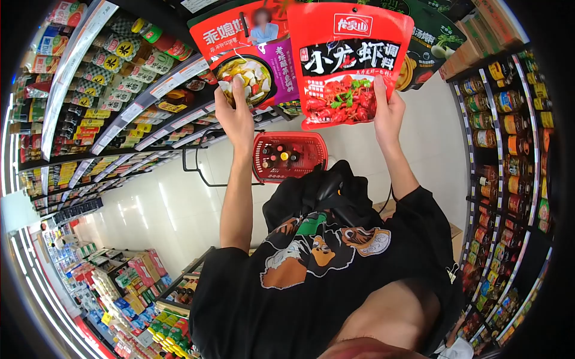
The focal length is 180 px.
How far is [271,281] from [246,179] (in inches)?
8.39

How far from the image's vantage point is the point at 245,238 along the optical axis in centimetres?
40.9

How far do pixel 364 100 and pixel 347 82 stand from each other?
5.2 cm

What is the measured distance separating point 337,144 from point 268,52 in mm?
1125

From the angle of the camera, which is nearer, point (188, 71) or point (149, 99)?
point (188, 71)

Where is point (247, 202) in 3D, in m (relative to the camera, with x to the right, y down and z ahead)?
(-0.074, 0.062, 0.400)

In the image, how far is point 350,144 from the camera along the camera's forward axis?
1245 mm

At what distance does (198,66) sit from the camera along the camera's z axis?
1.193 feet

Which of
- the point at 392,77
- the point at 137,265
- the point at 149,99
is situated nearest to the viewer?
the point at 392,77

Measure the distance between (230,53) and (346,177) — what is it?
422 mm

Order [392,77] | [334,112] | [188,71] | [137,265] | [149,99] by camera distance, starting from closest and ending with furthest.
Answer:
1. [392,77]
2. [334,112]
3. [188,71]
4. [149,99]
5. [137,265]

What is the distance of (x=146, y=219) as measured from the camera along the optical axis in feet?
11.688

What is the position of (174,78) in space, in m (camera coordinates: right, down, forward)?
(-0.277, -0.252, 0.375)

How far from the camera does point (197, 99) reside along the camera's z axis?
27.06 inches

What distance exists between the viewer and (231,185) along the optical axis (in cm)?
38.2

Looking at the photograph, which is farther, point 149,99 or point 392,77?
point 149,99

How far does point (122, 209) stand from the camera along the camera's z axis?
3669mm

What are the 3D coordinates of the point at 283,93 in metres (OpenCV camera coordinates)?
(0.005, -0.171, 0.364)

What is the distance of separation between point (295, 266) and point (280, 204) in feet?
0.907

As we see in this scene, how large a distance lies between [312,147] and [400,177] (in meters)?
1.022

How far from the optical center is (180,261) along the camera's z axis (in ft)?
5.920

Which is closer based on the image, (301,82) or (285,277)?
(285,277)

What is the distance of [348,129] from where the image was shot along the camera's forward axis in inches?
47.68
